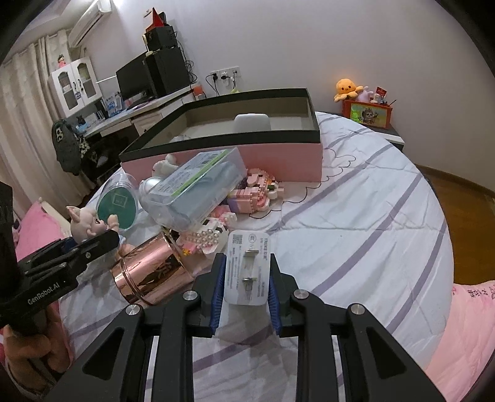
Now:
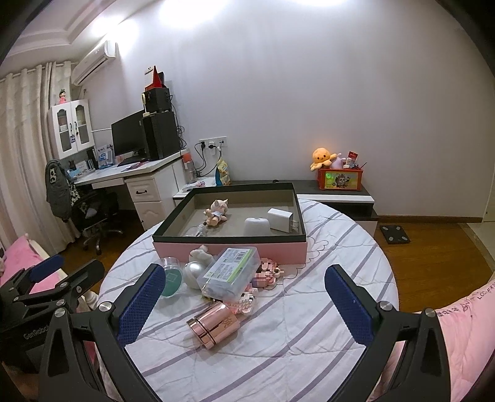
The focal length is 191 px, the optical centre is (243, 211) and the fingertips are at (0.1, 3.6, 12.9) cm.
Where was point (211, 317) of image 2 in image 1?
[142, 259]
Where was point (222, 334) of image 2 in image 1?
[159, 289]
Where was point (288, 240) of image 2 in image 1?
[292, 138]
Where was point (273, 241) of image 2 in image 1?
[269, 141]
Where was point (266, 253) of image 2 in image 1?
[259, 162]
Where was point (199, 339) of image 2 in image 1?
[124, 296]
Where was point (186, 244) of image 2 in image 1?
[153, 157]
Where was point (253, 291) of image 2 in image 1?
[228, 218]
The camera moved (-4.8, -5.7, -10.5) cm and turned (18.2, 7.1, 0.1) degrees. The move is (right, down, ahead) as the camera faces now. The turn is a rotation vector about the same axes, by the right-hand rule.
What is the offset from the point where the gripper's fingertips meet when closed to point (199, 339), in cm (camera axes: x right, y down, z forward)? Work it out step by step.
In image 1: (124, 296)
Lens distortion: too large to triangulate
Depth ≈ 18.4 cm
Right of the camera ≈ -5.3 cm
Down from the camera ≈ 15.0 cm
Offset = (right, down, depth) − fingertips = (-5.3, 15.0, 18.4) − (0.1, 3.6, 12.9) = (-5.4, 11.4, 5.5) cm
Is that point where the fingertips would close? no
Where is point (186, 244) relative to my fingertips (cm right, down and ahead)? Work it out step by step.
In image 1: (153, 157)
Lens distortion: too large to triangulate
Depth ≈ 32.7 cm
Right of the camera ≈ -10.3 cm
Down from the camera ≈ 5.8 cm
Offset = (right, down, depth) − fingertips = (-10.3, 5.8, 32.7) − (0.1, 3.6, 12.9) = (-10.4, 2.2, 19.8) cm
Is that point where the fingertips would close? no
